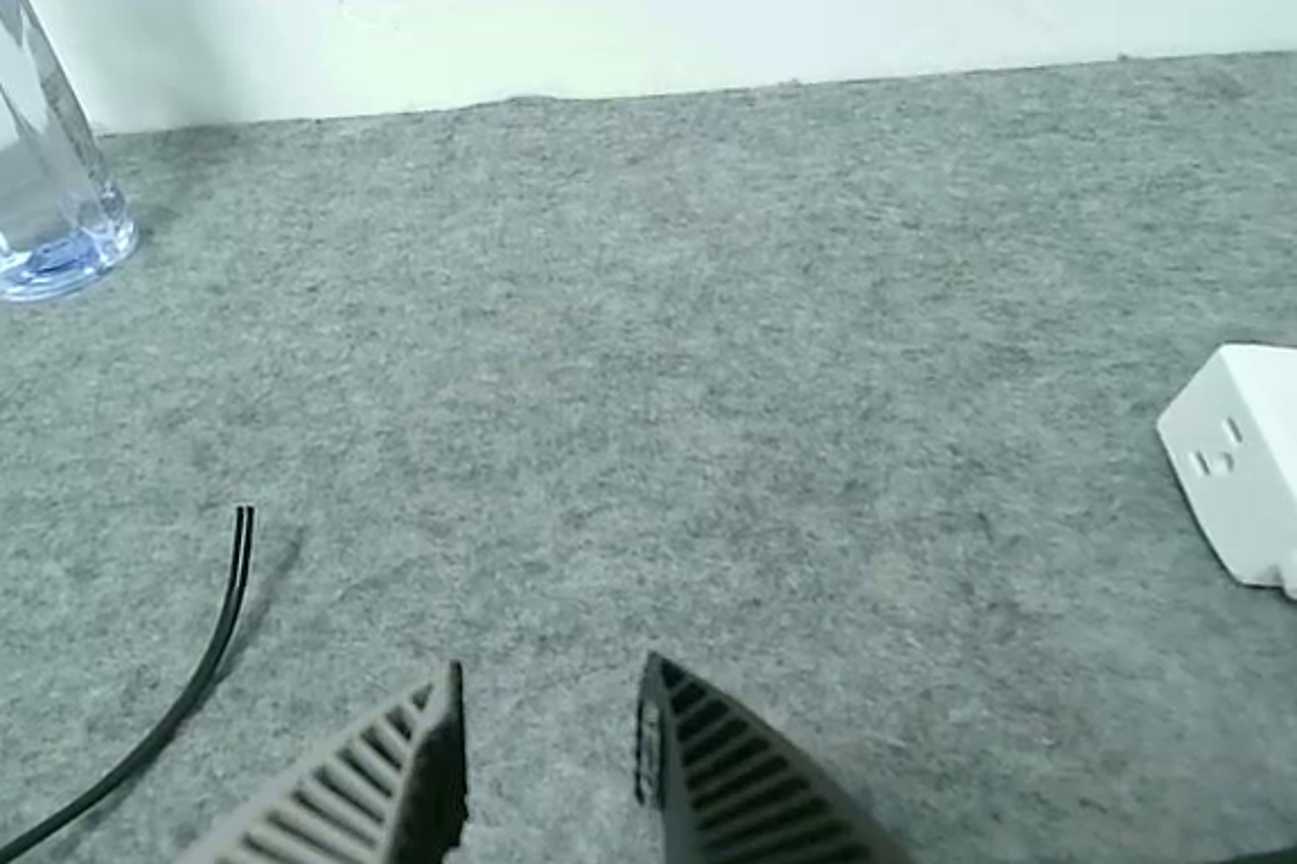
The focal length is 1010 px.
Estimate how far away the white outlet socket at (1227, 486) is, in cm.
22.9
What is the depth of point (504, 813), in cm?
20.9
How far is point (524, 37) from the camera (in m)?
0.406
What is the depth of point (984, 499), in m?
0.252
